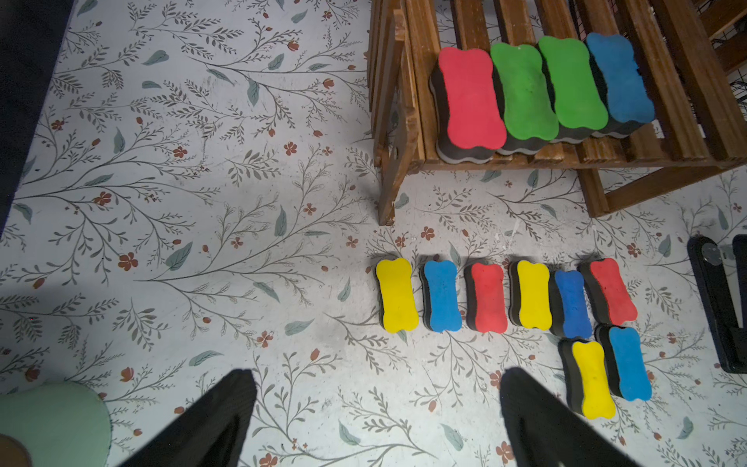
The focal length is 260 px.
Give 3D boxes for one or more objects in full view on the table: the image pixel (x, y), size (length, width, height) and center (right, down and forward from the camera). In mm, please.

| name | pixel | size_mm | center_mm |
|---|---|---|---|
| black plastic part | [599, 306] | [65, 14, 19] | [259, 67, 312] |

